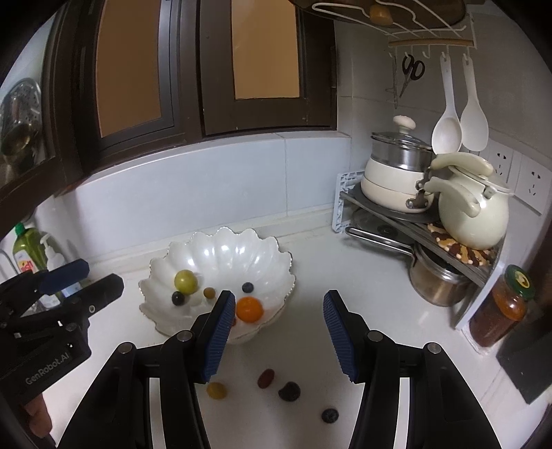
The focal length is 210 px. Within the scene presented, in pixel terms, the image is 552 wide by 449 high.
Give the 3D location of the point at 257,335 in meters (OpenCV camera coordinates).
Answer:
(-0.035, 0.159, 0.318)

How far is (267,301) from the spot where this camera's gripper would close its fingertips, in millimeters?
237

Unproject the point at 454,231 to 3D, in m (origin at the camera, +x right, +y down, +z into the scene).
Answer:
(0.306, -0.011, 0.278)

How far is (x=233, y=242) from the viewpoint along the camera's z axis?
18.00 inches

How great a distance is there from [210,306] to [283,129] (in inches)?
17.32

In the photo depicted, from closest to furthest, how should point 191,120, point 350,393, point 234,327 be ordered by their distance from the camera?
1. point 350,393
2. point 234,327
3. point 191,120

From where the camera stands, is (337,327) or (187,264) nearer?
(337,327)

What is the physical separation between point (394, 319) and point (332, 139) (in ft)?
1.389

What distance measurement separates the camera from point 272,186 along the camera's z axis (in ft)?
1.606

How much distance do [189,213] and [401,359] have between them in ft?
1.551

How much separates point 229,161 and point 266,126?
0.138 m

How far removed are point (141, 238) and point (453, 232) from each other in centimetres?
65.6

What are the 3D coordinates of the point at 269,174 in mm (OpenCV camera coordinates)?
(-21, -144, 470)

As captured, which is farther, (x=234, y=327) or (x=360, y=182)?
(x=360, y=182)

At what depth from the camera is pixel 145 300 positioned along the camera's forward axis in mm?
299

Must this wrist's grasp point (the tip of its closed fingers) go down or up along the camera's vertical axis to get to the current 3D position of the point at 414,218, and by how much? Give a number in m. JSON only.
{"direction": "up", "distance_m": 0.074}

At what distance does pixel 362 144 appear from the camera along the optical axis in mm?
506

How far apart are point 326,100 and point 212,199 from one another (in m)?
0.395

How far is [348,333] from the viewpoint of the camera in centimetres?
7.7

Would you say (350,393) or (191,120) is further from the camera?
(191,120)

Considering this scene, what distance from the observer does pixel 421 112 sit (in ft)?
1.042

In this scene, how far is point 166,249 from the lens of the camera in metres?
0.459

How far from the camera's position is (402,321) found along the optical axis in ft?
1.036

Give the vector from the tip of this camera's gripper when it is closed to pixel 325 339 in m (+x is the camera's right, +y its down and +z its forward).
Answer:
(0.072, 0.125, 0.178)

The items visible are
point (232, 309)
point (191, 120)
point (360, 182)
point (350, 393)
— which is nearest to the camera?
point (232, 309)

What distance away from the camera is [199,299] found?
37.3 centimetres

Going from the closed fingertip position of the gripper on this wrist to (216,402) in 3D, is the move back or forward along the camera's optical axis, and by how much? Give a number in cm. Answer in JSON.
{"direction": "forward", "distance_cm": 9.1}
